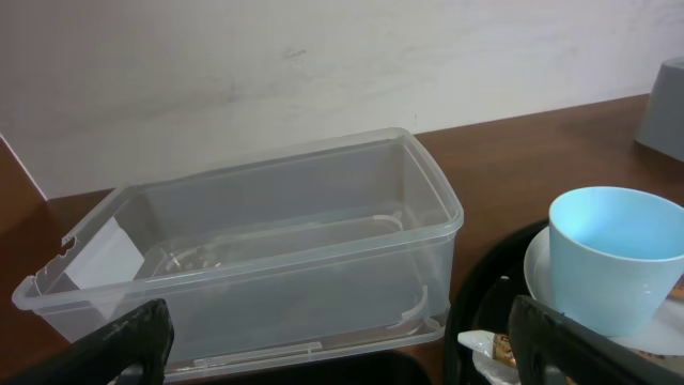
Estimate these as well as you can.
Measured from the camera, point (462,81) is 0.582 metres away.
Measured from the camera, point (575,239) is 0.257 metres away.
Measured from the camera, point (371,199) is 0.418 metres away.
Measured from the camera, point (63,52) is 0.525 metres away.
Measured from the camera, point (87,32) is 0.512 metres away.
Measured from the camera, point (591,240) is 0.258 metres away.
